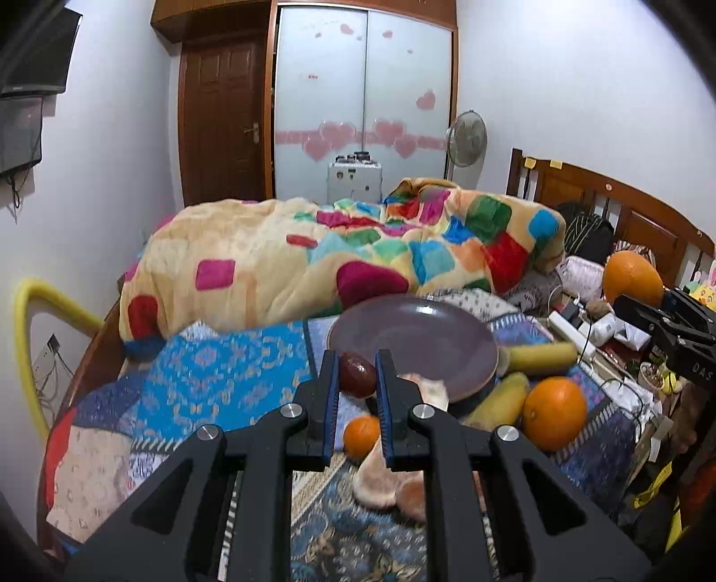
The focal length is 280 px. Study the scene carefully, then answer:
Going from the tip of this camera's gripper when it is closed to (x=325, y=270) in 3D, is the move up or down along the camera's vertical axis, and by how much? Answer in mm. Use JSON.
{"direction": "up", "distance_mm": 70}

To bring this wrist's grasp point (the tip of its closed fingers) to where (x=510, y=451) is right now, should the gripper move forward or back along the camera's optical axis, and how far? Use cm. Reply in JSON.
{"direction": "back", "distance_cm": 7.7}

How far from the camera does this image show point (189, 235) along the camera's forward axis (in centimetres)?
60.4

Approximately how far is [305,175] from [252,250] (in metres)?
1.55

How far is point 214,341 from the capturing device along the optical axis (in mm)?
317

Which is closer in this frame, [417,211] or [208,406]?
[208,406]

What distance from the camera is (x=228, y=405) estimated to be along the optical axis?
0.24 metres

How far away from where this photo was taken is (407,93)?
1.78 meters

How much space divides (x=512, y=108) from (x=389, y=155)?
104.2cm

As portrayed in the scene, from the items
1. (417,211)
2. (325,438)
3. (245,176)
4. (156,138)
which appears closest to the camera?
(325,438)

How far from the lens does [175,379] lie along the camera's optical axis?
25.5cm

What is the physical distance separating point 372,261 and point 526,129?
5.094 feet

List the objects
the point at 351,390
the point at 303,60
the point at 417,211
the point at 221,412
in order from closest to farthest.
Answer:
the point at 351,390
the point at 221,412
the point at 417,211
the point at 303,60

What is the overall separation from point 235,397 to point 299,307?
10.79 inches

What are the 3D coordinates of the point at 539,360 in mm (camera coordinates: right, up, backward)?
(206, -81, -257)

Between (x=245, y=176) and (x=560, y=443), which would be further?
(x=245, y=176)

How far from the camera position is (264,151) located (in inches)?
68.22

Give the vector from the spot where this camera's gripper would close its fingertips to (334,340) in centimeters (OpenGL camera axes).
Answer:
(-2.8, -2.4, -17.7)

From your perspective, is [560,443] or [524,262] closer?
[560,443]

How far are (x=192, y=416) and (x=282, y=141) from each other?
6.609ft

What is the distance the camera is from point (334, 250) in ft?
1.91

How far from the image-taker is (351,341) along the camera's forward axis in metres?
0.32

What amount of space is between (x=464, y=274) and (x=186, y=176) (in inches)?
103.40

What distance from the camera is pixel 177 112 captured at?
1.75m

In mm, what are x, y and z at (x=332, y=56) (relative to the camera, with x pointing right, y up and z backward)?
(-195, 1734, -1503)

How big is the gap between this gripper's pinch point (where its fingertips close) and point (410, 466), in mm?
71

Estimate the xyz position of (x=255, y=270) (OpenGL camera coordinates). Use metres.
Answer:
(-0.216, 0.038, -0.549)
